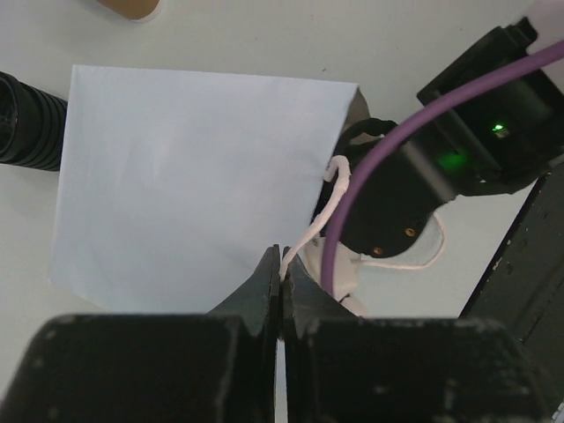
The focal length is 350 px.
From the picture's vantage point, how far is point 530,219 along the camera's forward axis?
343 millimetres

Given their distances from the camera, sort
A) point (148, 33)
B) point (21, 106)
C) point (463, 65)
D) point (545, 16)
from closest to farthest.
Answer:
point (545, 16)
point (463, 65)
point (21, 106)
point (148, 33)

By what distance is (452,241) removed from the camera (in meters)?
0.359

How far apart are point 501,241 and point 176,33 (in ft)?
1.414

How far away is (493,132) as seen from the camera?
194mm

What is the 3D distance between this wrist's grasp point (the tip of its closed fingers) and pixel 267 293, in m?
0.057

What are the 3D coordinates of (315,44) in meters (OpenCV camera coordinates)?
(0.033, -0.187, 0.377)

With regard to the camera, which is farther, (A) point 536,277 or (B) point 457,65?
(A) point 536,277

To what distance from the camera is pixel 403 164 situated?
16.4 cm

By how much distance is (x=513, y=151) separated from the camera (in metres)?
0.193

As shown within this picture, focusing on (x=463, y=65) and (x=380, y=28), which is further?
(x=380, y=28)

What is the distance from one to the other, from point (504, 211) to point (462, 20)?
20.1 centimetres

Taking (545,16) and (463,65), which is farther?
(463,65)

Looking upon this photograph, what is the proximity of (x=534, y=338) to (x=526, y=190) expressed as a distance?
14.9 centimetres

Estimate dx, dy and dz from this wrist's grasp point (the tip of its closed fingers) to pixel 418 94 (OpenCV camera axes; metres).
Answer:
(0.090, -0.097, 0.077)

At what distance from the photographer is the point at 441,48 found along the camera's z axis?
35.4cm

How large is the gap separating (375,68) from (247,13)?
160 millimetres

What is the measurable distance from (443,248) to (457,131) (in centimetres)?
19.4

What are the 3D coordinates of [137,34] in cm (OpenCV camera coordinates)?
(-18.0, -21.9, 41.5)

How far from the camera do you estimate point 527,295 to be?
0.344 m

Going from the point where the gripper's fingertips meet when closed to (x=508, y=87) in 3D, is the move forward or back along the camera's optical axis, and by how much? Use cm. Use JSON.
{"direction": "forward", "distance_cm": 2.7}

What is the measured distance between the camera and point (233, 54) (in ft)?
1.293

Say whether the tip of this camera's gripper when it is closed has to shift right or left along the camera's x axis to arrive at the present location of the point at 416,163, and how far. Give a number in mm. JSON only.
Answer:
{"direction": "right", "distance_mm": 64}

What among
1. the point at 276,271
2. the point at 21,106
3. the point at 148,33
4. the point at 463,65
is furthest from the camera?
the point at 148,33

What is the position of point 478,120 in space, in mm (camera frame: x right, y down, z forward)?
(111, -54, 195)

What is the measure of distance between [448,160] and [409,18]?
25.5 centimetres

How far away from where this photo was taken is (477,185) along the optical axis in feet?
0.664
